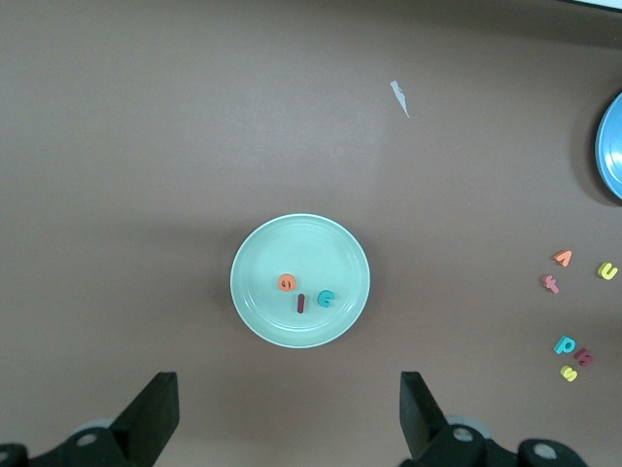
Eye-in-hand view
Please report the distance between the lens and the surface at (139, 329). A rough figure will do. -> about 55 cm
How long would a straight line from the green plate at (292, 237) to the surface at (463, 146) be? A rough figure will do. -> about 28 cm
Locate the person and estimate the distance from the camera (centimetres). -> I don't see any person in this image.
